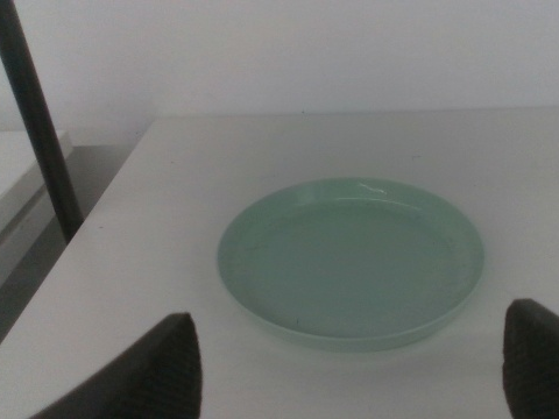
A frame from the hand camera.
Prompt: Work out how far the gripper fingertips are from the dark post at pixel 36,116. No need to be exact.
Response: Something like 0.37 m.

